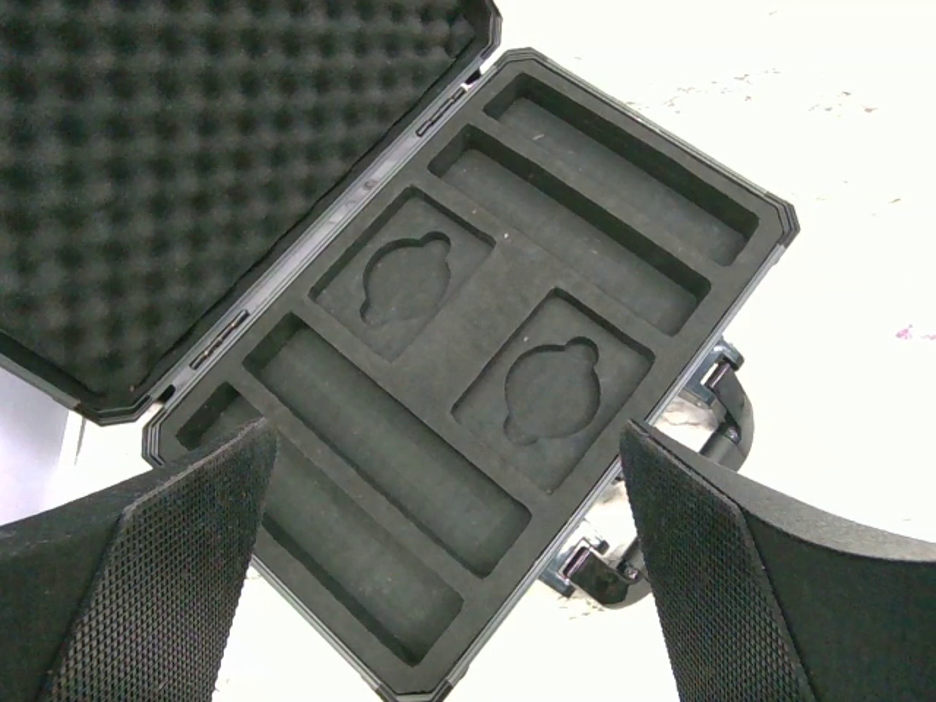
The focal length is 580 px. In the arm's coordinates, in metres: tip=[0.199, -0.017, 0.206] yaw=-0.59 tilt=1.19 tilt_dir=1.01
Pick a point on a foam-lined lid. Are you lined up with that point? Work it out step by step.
Foam-lined lid: pixel (180, 135)
Spot straight below the gripper: (480, 487)
Error right in the picture ≈ -0.153 m
Error up in the picture ≈ 0.172 m
Picture right, in the arm's axes = (cos(yaw), sin(yaw)) = (cos(-0.59), sin(-0.59)) = (0.831, -0.556)
Picture up, in the arm's axes = (-sin(yaw), cos(yaw)) = (0.556, 0.831)
Move = error right * picture right + error up * picture up = -0.153 * (0.831, -0.556) + 0.172 * (0.556, 0.831) = (-0.032, 0.228) m
Goal = tip + move = (0.199, -0.017) + (-0.032, 0.228) = (0.167, 0.211) m
Distance to move = sqrt((-0.032)^2 + 0.228^2) = 0.230 m
Lined up (within 0.02 m)? 0.230 >= 0.02, so no
